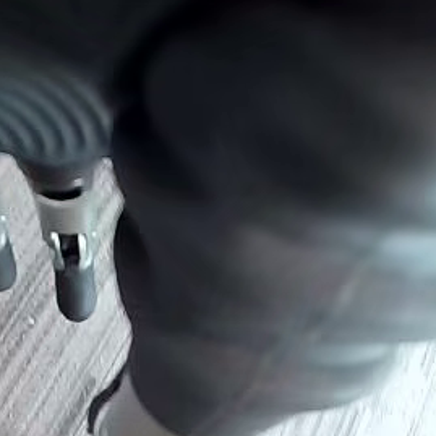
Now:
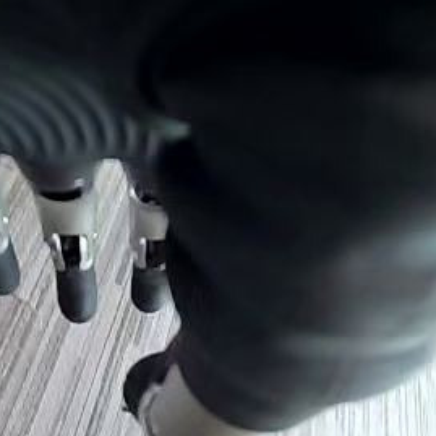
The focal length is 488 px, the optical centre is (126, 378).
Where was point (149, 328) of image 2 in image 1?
hidden
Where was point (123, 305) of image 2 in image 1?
hidden
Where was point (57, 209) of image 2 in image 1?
on the gripper
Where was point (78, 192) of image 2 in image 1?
on the gripper
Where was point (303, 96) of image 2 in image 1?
on the gripper
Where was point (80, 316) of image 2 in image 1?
on the gripper
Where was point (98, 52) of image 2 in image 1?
on the gripper
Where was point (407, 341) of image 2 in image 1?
on the gripper
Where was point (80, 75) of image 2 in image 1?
on the gripper
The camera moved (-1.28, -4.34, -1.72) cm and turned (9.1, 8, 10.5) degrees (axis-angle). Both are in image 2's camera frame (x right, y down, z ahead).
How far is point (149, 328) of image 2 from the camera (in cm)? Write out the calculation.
In image 1: hidden, so can't triangulate
Estimated depth ≈ 90.1 cm
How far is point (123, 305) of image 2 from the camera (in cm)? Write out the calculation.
In image 1: hidden, so can't triangulate
Estimated depth ≈ 87.5 cm
